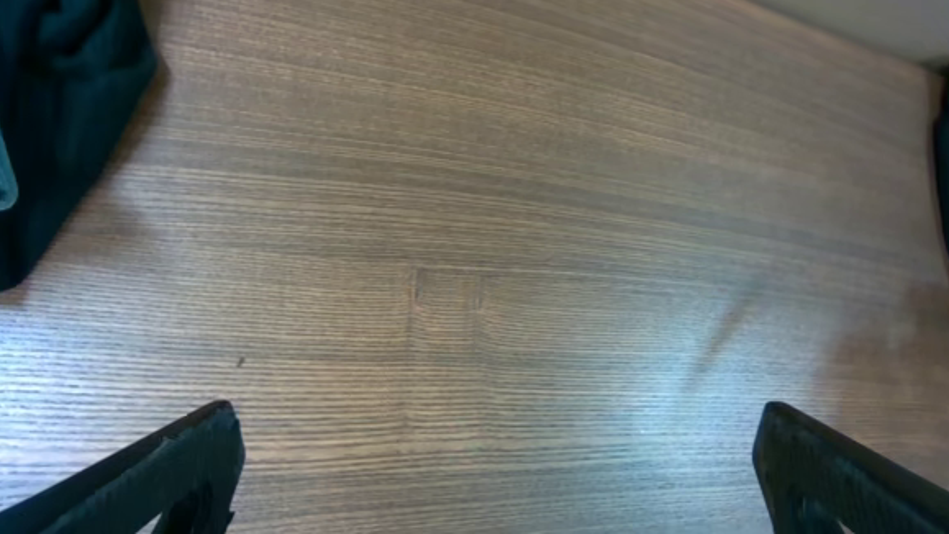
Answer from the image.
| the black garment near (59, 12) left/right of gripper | left |
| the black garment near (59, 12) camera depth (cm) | 22.5 |
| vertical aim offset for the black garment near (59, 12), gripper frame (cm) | up by 6.1 |
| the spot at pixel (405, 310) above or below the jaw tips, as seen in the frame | above |
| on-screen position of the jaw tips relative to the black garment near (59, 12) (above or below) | below |
